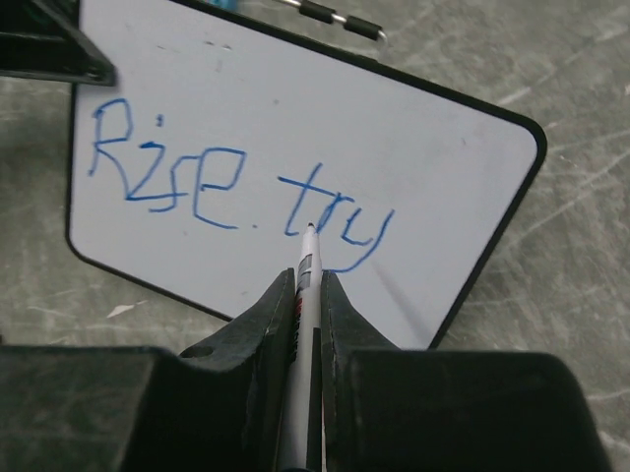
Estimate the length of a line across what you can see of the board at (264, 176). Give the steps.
Actual span ~ 28.5 cm
Edge pixels: (73, 112), (488, 252)
Span in the image = sqrt((488 - 73)**2 + (252 - 112)**2) = 438 px
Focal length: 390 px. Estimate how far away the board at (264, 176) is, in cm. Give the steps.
Depth = focal length * actual span / span in the image = 390 * 28.5 / 438 = 25.4 cm
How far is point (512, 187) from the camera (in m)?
0.229
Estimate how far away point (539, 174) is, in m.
0.330
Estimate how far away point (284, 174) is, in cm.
24.9
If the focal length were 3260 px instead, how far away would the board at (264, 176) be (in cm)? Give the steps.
Depth = focal length * actual span / span in the image = 3260 * 28.5 / 438 = 212.1 cm
